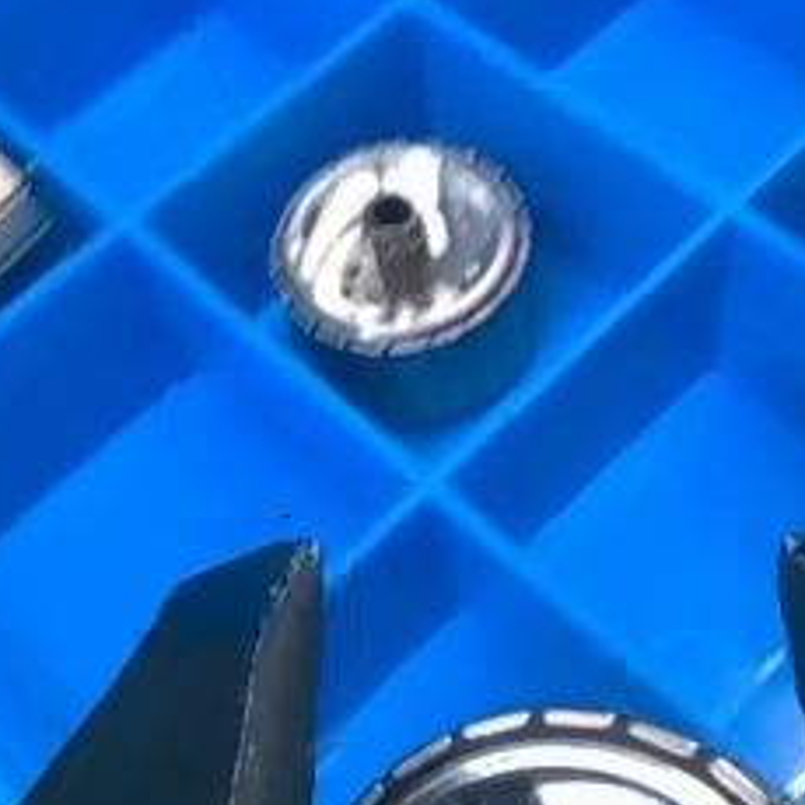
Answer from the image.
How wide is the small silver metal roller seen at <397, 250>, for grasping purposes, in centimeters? 3.3cm.
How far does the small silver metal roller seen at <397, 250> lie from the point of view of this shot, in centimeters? 17.7cm.
